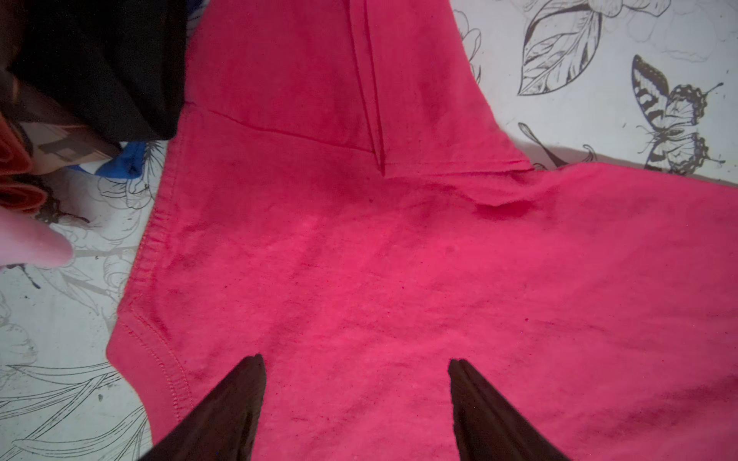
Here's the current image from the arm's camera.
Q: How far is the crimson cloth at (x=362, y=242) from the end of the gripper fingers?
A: about 7.5 cm
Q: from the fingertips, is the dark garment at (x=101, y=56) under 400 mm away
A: yes
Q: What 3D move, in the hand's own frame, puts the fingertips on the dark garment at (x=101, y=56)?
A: left 11.0 cm, then up 9.9 cm, then forward 6.7 cm
